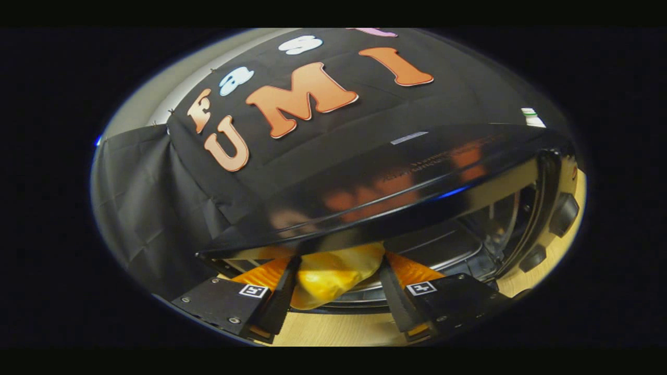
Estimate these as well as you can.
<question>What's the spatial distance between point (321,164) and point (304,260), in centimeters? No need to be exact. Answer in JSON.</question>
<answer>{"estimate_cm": 58}</answer>
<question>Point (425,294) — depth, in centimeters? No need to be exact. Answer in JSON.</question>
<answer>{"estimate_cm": 6}</answer>
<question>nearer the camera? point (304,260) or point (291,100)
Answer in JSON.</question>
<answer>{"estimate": "point (304,260)"}</answer>
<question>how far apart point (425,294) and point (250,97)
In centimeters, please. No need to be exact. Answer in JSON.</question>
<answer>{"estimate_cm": 83}</answer>
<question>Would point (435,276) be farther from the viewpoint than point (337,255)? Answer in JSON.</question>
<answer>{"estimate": false}</answer>
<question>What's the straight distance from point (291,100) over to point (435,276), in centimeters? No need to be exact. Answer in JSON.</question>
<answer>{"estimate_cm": 70}</answer>
